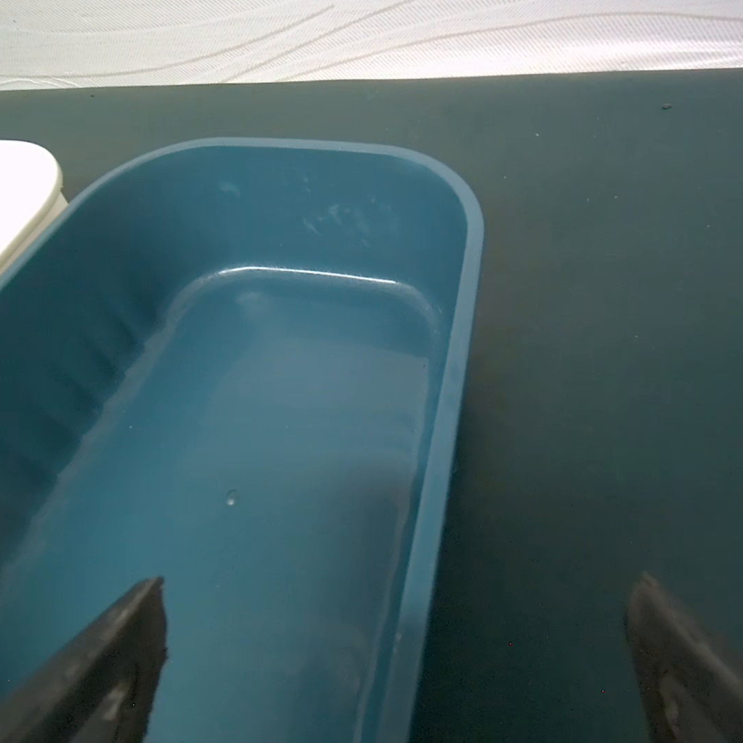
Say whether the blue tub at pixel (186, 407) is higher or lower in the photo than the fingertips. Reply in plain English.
The blue tub at pixel (186, 407) is higher in the photo.

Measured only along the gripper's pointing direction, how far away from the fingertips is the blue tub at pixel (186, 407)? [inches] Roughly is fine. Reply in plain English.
In the gripper's forward direction, the gap from the tips to the blue tub measures 4 in.

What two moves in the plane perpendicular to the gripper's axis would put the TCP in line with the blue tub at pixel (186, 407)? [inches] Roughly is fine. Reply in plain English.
To center the blue tub at pixel (186, 407) on the tool axis, the gripper moves 3 in to the left and 1 in down.

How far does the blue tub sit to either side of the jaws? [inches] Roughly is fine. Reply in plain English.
The left-right offset of the blue tub with respect to the end effector is 3 in to the left.

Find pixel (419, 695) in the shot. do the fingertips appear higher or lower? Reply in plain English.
In the shot, the fingertips appear higher than pixel (419, 695).

